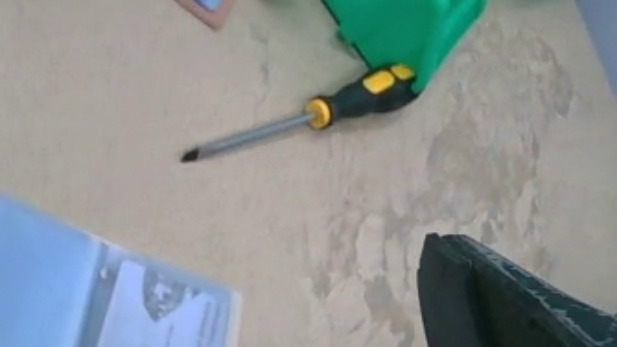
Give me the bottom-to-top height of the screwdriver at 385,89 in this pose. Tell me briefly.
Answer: The screwdriver at 385,89 rises 3.1cm from the table.
